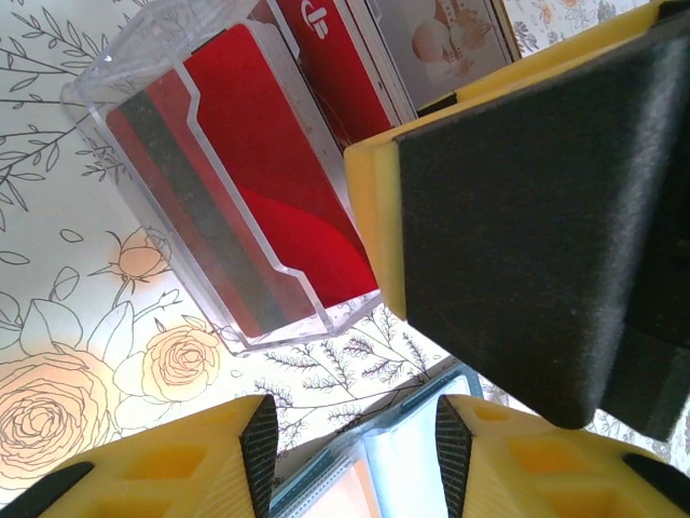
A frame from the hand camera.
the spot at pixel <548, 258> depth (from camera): 5.6 centimeters
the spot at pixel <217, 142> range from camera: 11.5 centimeters
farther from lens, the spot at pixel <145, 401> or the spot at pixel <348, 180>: the spot at pixel <145, 401>
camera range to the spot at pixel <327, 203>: 11.3 centimeters
